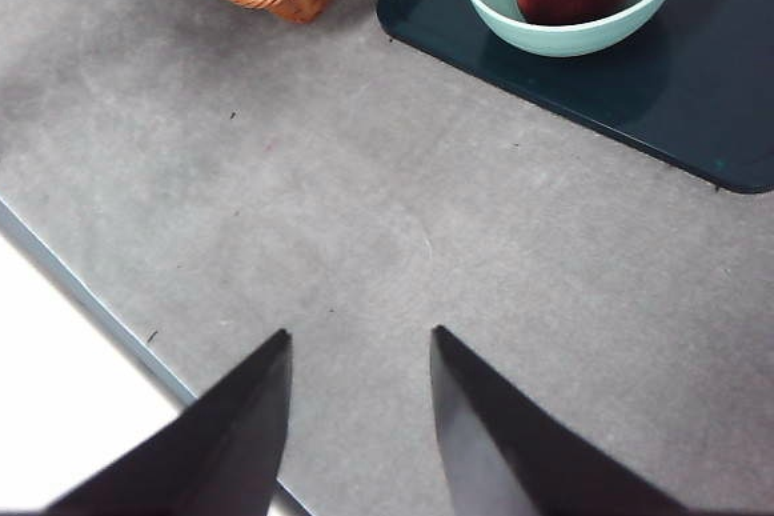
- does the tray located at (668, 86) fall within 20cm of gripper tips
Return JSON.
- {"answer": false}
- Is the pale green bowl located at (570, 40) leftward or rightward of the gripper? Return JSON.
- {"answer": "right"}
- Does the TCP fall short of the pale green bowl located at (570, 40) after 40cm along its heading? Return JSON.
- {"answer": false}
